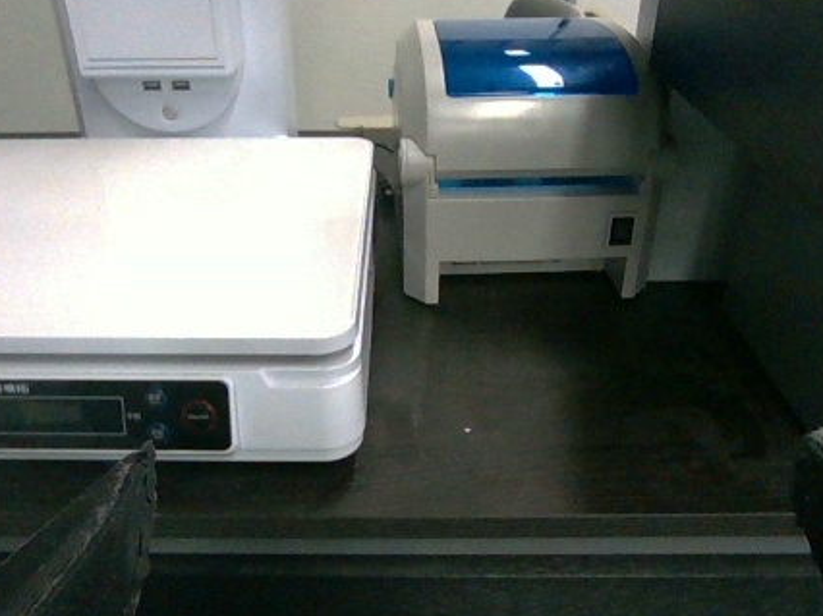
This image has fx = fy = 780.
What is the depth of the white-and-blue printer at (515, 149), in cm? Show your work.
Real span ≈ 16.9 cm
Endpoints: (396, 153), (660, 145)
Span in pixels = sqrt((660 - 396)^2 + (153 - 145)^2) = 264 px
Depth = focal length * real span / span in pixels = 780 * 16.9 / 264 = 49.9 cm
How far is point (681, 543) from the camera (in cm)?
39.2
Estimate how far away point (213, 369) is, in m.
0.37
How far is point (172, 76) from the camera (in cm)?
63.4
